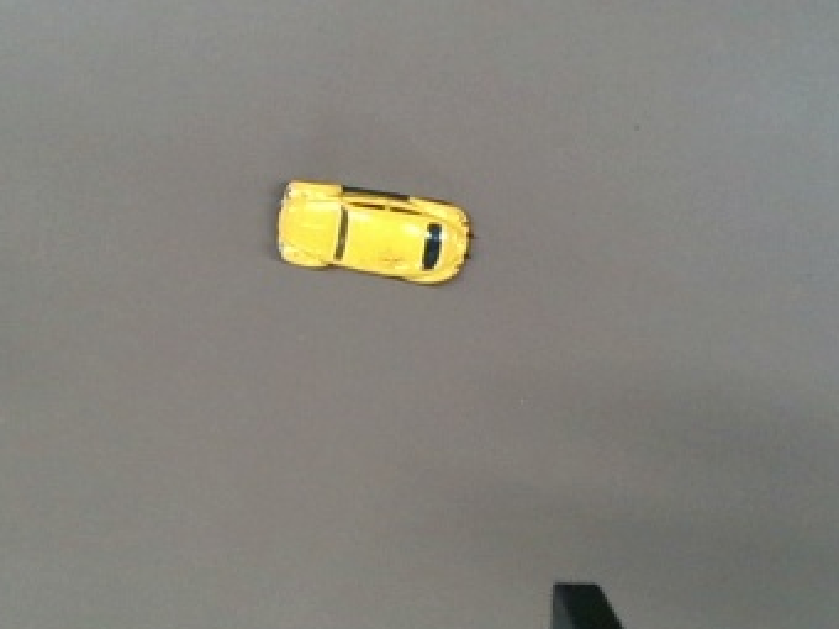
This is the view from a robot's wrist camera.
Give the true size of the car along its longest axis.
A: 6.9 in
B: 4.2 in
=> B
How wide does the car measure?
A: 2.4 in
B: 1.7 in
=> B
